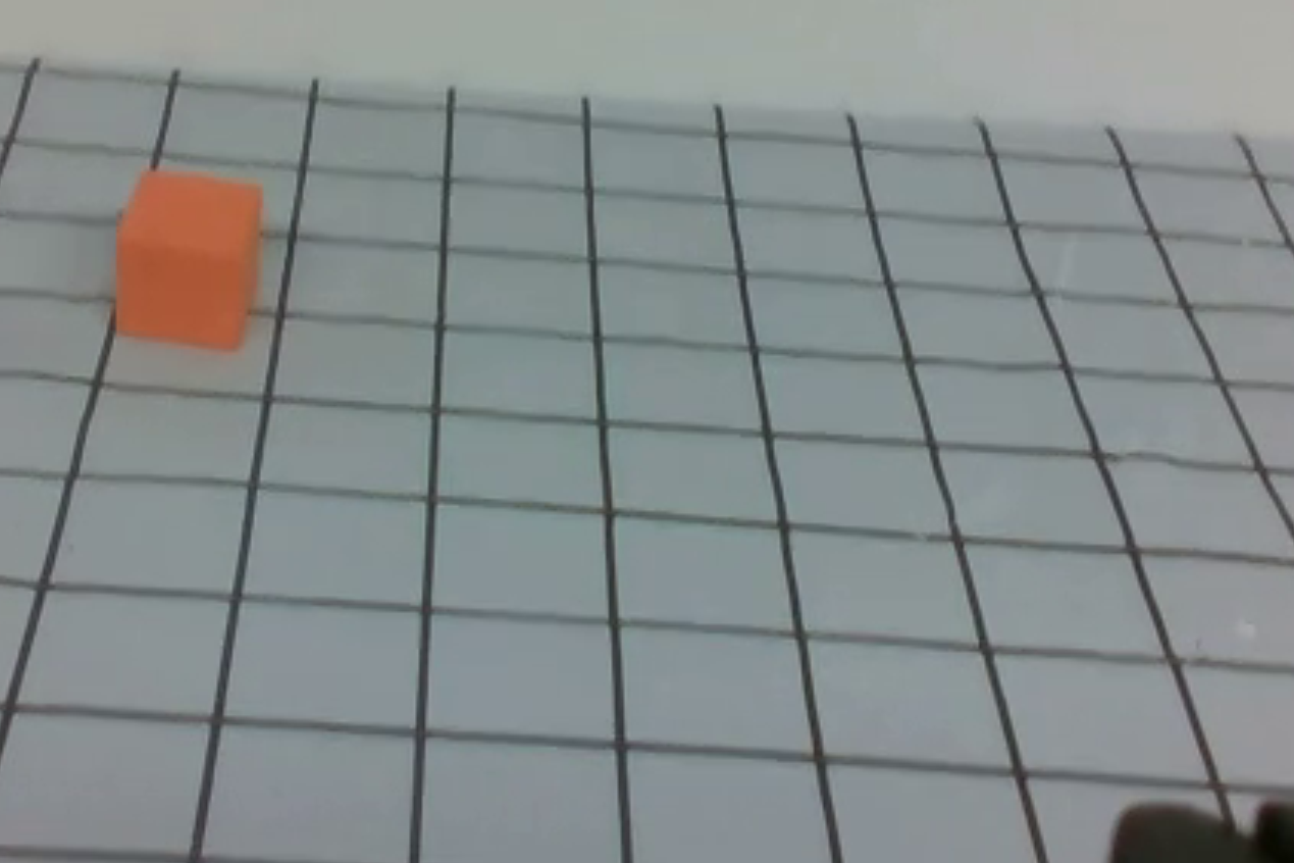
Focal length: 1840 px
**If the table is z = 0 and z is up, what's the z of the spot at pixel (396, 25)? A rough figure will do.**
0.02 metres

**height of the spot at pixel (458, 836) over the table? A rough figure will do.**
0.00 metres

